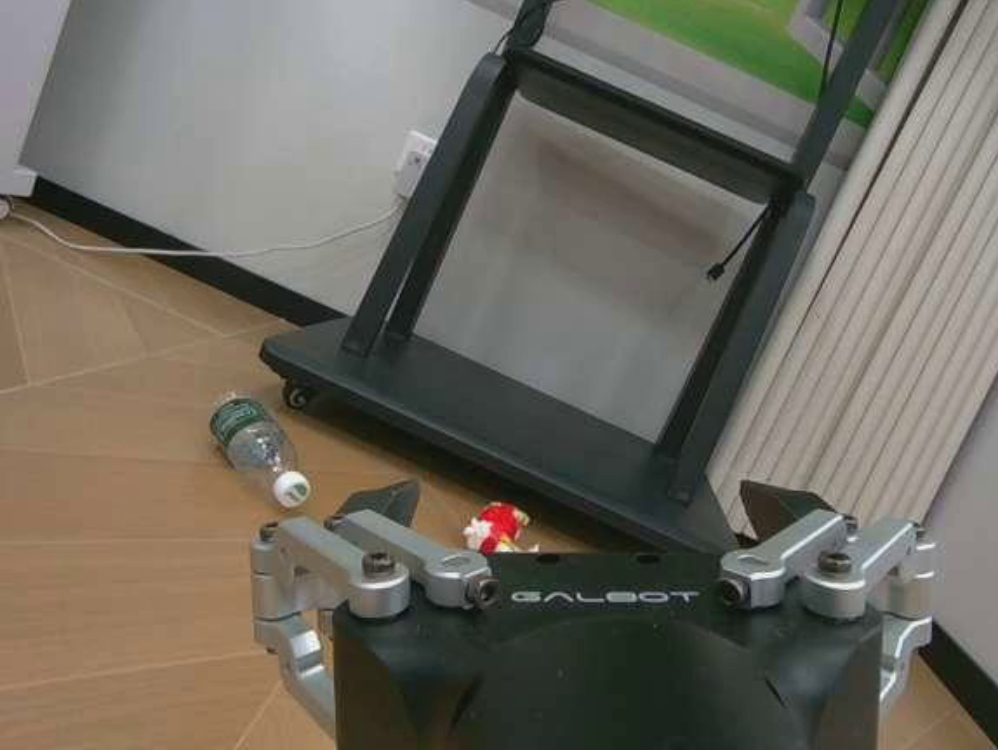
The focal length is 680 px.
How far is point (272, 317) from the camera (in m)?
1.309
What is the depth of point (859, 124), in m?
1.244
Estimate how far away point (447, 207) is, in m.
1.172
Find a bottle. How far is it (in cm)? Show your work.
Position in the image: (252, 441)
Opposite edges: (237, 468), (284, 433)
Size in pixels = sqrt((284 - 237)^2 + (468 - 433)^2) = 59 px
True size ≈ 5.7 cm
Distance from the camera = focal length * true size / size in pixels = 680 * 5.7 / 59 = 65.7 cm
